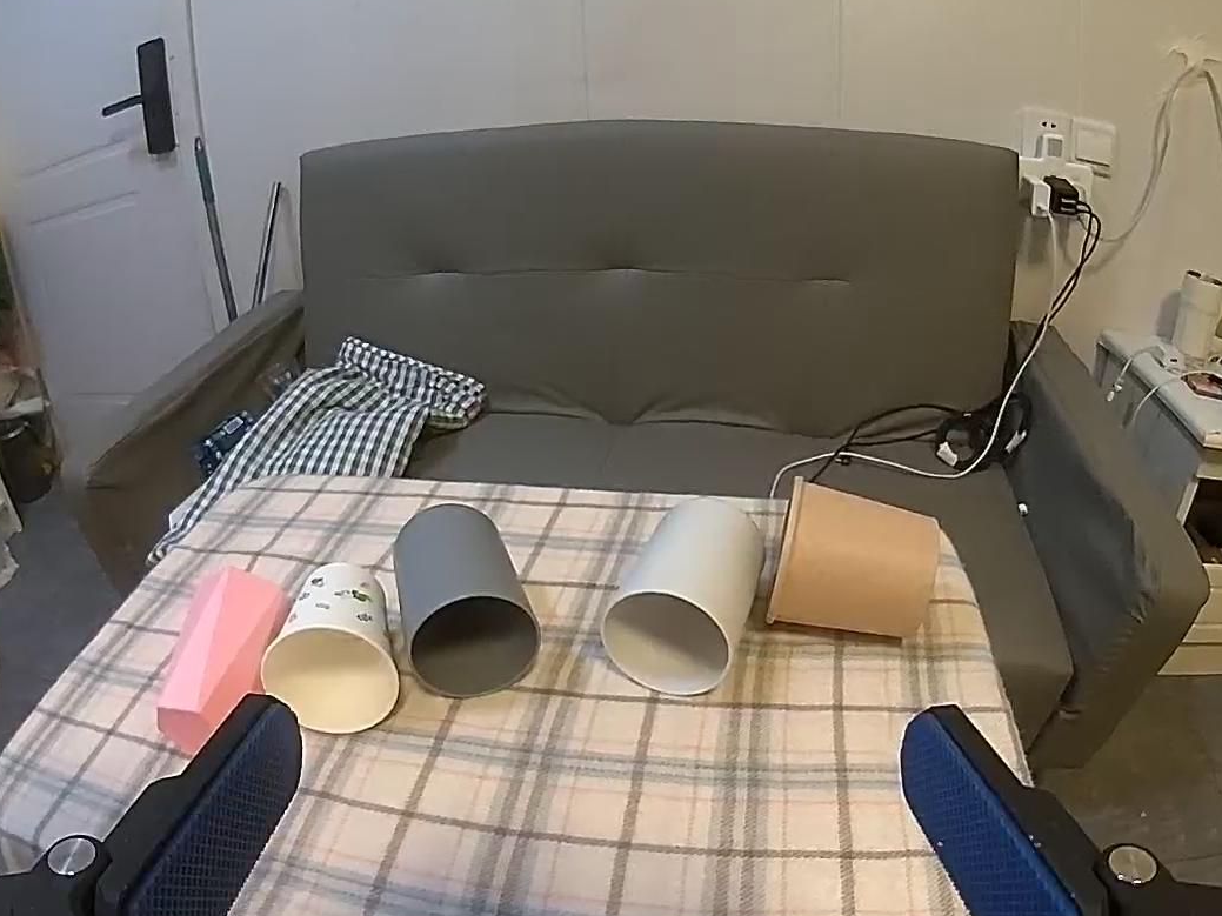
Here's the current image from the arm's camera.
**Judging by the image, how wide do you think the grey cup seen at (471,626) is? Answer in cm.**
Approx. 6.5 cm.

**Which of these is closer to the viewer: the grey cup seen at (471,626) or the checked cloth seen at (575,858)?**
The checked cloth.

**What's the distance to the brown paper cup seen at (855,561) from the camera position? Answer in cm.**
Approx. 37.3 cm.

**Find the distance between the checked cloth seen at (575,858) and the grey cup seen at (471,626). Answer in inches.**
Approx. 6.1 in.

